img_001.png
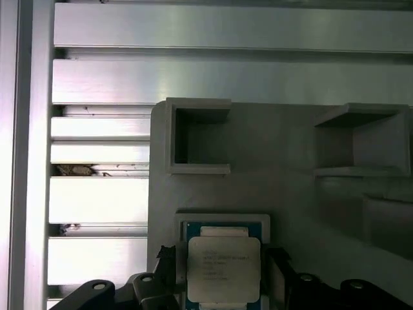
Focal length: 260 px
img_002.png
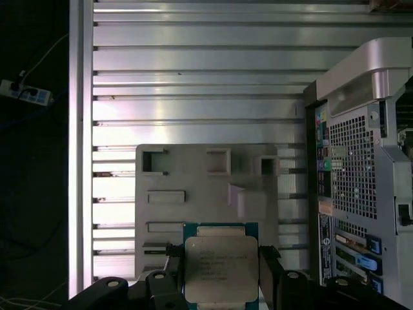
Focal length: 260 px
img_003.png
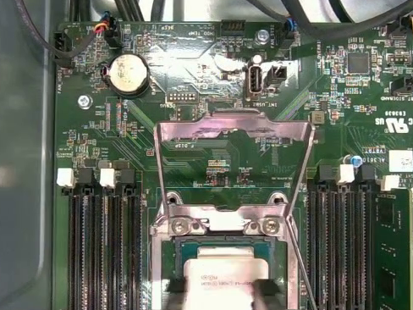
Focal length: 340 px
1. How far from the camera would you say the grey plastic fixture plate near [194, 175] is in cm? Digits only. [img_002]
39.0
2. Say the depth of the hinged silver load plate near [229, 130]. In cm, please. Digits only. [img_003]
17.8
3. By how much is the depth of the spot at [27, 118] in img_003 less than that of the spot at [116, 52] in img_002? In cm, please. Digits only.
24.5
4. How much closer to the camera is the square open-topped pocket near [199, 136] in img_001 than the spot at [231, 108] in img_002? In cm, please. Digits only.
23.6
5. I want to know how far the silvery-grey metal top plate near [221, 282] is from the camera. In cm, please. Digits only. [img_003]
16.5
